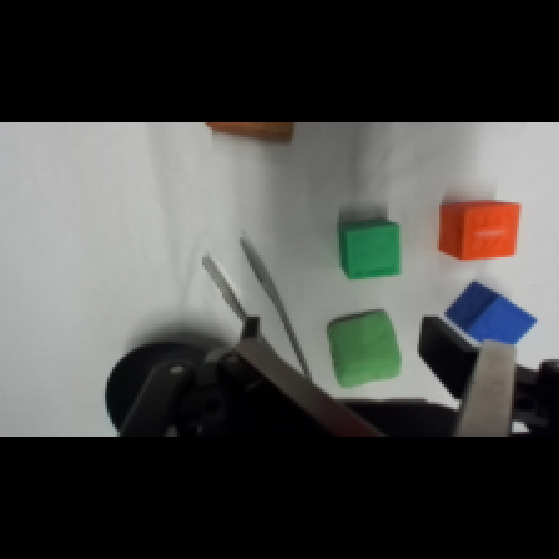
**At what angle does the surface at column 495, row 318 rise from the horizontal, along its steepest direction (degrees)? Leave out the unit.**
5

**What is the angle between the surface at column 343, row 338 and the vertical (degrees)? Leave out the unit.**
59

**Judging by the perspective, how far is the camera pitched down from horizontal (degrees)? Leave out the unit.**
74

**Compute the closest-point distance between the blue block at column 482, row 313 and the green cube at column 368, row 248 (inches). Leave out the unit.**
4

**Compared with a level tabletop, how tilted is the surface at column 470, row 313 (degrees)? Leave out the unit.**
83

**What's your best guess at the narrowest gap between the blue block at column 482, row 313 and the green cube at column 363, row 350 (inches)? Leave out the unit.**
3

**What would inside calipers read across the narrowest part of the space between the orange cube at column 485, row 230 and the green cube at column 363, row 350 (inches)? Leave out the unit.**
4

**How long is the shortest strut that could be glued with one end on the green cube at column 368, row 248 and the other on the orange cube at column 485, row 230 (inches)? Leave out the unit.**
2

